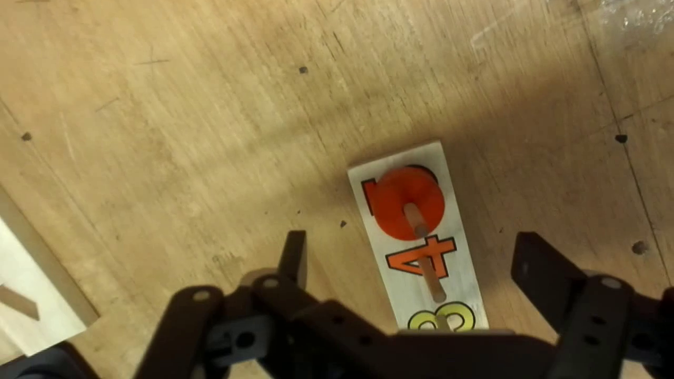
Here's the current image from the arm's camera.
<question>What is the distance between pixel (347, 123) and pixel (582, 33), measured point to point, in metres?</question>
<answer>approximately 0.130 m</answer>
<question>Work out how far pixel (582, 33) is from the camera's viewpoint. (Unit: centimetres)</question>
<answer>approximately 20.0 cm</answer>
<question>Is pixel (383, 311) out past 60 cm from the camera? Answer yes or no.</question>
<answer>no</answer>
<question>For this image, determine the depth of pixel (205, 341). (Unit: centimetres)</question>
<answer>approximately 9.1 cm</answer>
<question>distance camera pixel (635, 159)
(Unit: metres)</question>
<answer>approximately 0.217 m</answer>
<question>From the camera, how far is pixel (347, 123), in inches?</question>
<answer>approximately 8.6 in</answer>
